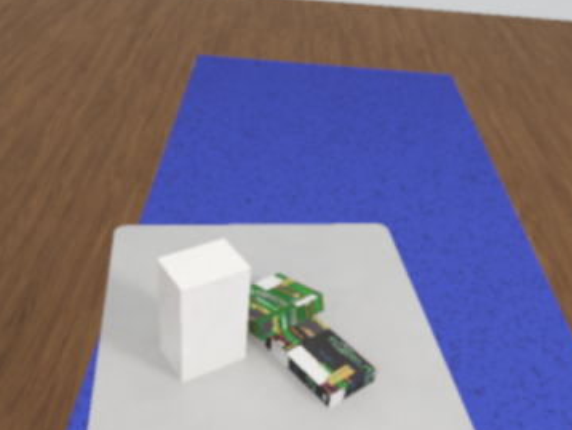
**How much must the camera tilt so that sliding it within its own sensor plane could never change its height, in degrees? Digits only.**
57

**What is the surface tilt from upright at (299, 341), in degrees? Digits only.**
90

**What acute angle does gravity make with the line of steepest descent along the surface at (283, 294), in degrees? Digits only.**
74

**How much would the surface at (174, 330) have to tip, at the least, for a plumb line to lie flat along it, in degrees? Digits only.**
0

